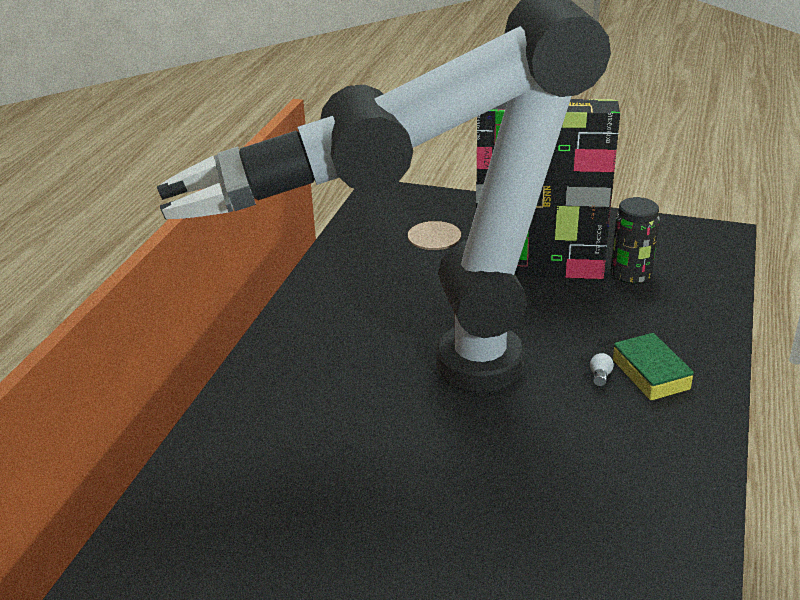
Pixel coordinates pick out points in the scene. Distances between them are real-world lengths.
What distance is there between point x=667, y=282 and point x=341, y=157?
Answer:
2.1 feet
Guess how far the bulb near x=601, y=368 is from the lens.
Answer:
4.3 feet
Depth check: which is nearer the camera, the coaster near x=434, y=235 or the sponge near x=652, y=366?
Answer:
the sponge
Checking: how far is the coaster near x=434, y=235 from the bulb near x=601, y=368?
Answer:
1.5 feet
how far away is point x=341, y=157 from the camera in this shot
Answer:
3.5 feet
